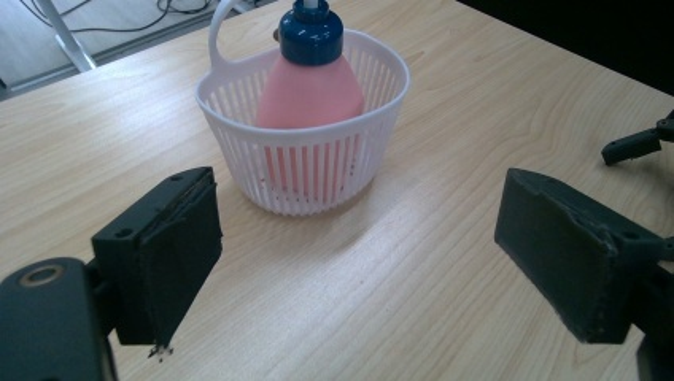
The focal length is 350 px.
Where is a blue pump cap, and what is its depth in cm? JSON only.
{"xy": [310, 27], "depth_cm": 18.9}
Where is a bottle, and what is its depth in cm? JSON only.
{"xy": [312, 92], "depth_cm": 20.5}
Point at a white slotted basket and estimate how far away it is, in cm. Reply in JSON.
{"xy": [301, 170], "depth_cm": 22.1}
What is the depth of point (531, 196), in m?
0.086
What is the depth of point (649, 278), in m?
0.065
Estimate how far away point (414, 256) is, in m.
0.256
